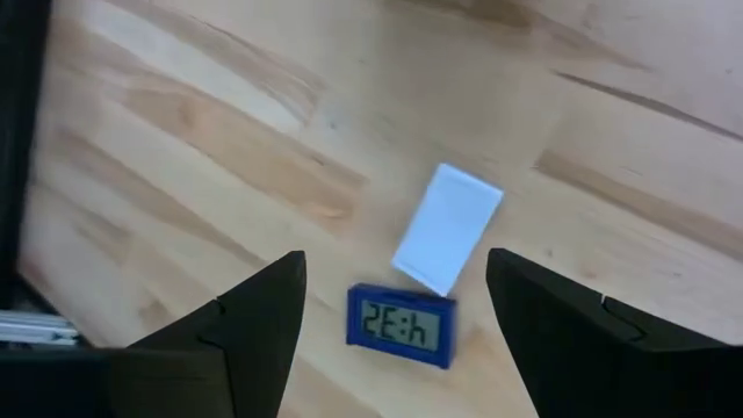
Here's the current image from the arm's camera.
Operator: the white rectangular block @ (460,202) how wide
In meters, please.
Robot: 0.034 meters
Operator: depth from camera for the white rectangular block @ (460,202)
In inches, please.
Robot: 7.5 inches
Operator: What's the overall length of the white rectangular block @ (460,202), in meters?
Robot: 0.062 meters
